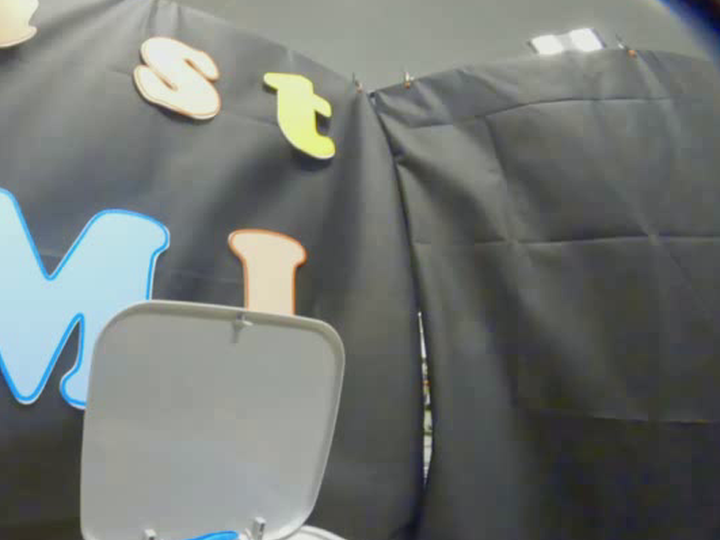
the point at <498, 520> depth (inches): 27.4
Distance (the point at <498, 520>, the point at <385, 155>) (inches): 38.8
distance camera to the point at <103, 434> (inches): 8.6
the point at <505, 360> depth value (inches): 32.7
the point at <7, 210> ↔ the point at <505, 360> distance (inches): 35.2
